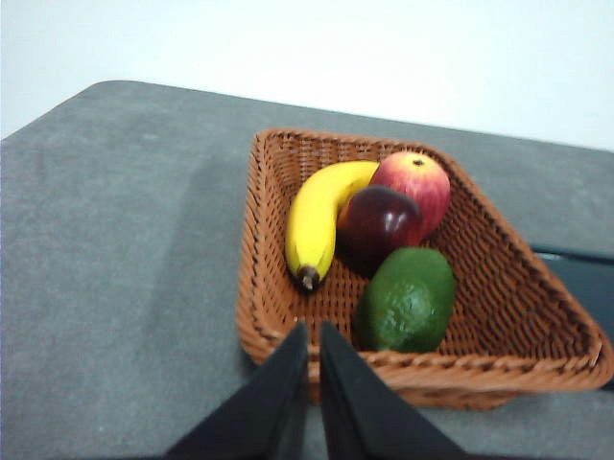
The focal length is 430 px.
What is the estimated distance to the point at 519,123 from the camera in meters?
0.739

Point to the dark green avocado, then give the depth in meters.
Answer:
(408,302), 0.241 meters

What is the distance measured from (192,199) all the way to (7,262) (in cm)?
15.4

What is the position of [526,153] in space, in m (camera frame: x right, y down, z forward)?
(0.329, -0.119, 0.679)

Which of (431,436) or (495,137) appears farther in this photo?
(495,137)

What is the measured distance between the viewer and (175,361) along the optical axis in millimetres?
253

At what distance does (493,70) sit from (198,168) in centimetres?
50.0

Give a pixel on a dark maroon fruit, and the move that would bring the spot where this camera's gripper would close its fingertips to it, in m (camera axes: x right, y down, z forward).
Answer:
(376, 220), offset (0.043, -0.036, 0.184)

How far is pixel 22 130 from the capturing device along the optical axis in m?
0.477

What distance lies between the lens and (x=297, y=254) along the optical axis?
287mm

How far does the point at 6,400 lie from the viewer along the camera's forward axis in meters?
0.217

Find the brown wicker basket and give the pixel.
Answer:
(273, 321)

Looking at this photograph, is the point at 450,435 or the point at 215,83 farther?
the point at 215,83

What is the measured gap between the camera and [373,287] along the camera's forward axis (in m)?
0.259

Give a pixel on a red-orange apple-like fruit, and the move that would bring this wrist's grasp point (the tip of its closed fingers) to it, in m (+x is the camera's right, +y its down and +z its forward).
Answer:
(414, 185), offset (0.078, -0.065, 0.220)

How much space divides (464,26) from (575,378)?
23.33 inches

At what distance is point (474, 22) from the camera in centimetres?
65.1

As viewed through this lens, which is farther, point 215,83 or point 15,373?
point 215,83

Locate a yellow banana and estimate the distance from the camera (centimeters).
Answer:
(321,216), 32.0 centimeters

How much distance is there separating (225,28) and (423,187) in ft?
1.501

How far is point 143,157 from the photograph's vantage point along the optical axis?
0.467 meters

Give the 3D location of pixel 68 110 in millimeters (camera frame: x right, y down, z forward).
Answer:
(-306, -149, 546)
